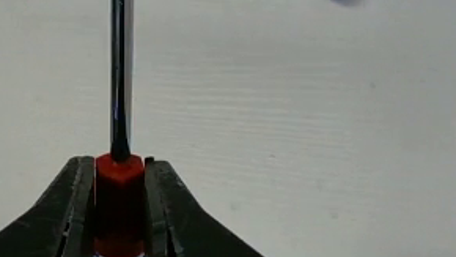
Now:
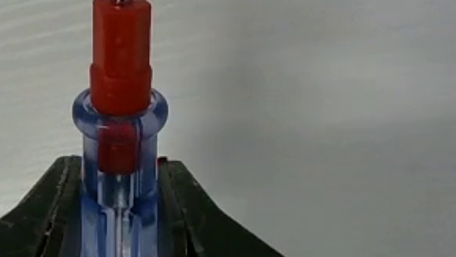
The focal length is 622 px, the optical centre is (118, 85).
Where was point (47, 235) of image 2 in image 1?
on the gripper
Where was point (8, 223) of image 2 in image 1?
on the gripper
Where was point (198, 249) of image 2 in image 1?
on the gripper
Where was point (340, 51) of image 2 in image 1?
out of view
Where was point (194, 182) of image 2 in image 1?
on the gripper
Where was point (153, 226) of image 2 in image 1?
on the gripper
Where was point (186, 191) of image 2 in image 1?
on the gripper
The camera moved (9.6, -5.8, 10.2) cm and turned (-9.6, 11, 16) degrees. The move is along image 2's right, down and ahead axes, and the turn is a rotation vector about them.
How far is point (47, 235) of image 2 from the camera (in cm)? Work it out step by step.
In image 1: it moves with the camera, so can't triangulate
Depth by eye ≈ 9.4 cm
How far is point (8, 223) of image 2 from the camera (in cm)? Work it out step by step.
In image 1: it moves with the camera, so can't triangulate
Depth by eye ≈ 10.1 cm
